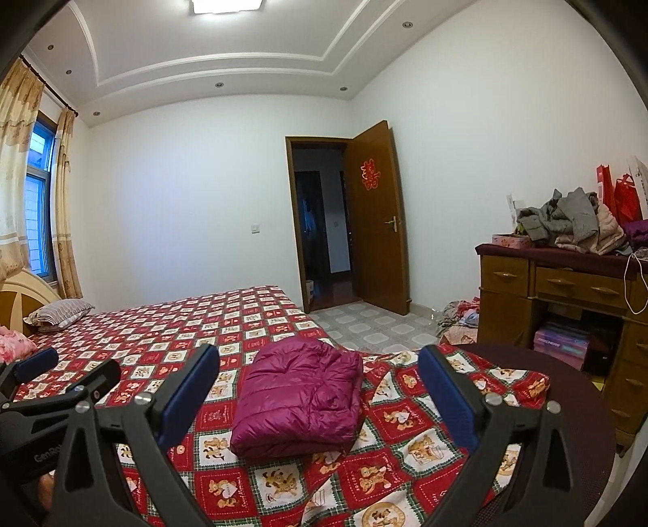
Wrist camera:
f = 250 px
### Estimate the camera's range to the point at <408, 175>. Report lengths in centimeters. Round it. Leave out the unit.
212

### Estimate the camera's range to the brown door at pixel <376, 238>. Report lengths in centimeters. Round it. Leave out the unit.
266

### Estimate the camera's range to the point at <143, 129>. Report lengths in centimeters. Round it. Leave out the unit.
188

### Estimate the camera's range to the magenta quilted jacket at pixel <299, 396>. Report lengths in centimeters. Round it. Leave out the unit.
36

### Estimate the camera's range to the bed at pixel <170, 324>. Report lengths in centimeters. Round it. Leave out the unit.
106

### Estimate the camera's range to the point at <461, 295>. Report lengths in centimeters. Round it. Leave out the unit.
178

